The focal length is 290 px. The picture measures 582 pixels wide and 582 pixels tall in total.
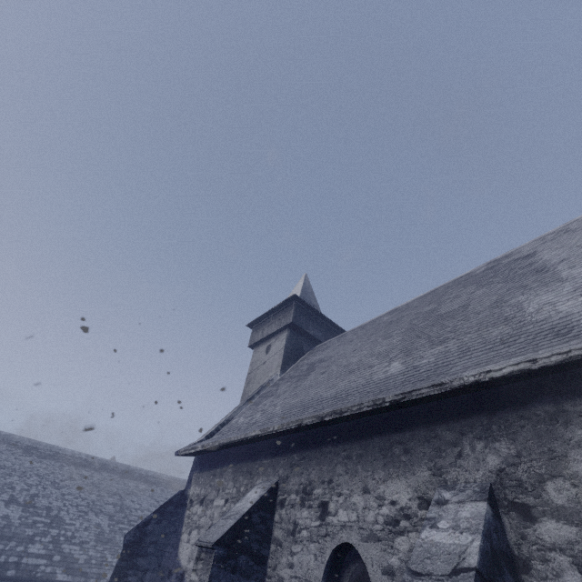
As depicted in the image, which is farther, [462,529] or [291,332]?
[291,332]

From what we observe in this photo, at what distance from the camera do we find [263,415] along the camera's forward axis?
29.5ft

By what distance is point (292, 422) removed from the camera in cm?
617

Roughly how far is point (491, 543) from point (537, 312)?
3.64 meters

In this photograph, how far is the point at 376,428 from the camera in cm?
525

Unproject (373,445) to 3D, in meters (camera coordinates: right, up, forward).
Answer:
(1.45, -2.71, 5.12)

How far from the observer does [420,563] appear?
2.98 m

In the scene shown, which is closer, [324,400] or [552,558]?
[552,558]

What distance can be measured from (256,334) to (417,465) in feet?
43.4

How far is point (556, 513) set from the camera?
309cm

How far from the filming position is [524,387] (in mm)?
3885

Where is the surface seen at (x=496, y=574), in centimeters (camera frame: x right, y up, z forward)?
(199, -275, 282)

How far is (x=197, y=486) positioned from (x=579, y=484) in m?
9.09

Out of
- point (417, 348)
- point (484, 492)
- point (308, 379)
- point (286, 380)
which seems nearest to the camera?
point (484, 492)

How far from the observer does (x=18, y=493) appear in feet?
56.5

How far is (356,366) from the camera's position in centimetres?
798

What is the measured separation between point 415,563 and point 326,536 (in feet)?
7.84

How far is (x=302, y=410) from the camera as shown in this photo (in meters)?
7.29

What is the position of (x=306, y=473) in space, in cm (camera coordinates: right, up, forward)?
(32, -370, 591)

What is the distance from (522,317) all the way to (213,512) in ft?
27.6

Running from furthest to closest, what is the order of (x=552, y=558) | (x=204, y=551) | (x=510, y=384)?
1. (x=204, y=551)
2. (x=510, y=384)
3. (x=552, y=558)

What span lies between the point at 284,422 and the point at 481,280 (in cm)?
690

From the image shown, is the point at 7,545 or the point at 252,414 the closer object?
the point at 252,414
